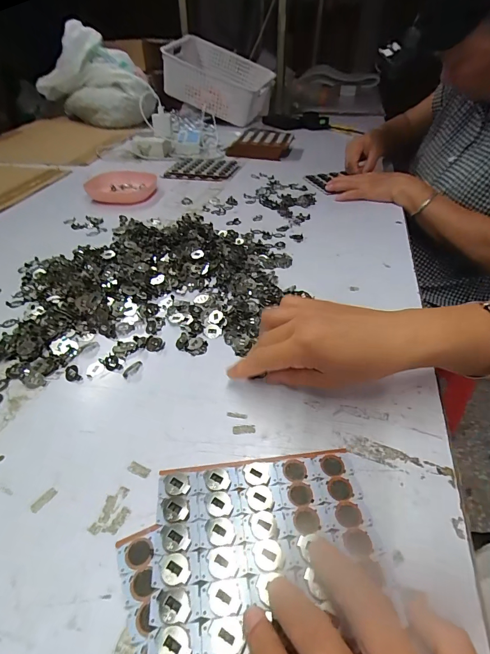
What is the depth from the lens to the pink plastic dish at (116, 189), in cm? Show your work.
Edge pixels: (83, 188), (157, 188)
Actual span across the view ≈ 15.4 cm
Apparent span = 157 - 83 = 74 px
Focal length ≈ 350 px
Depth = focal length × actual span / apparent span = 350 × 15.4 / 74 = 72.8 cm
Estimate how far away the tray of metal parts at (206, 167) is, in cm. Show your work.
Edge pixels: (167, 169), (238, 169)
Actual span across the view ≈ 17.6 cm
Apparent span = 238 - 167 = 71 px
Depth = focal length × actual span / apparent span = 350 × 17.6 / 71 = 86.8 cm
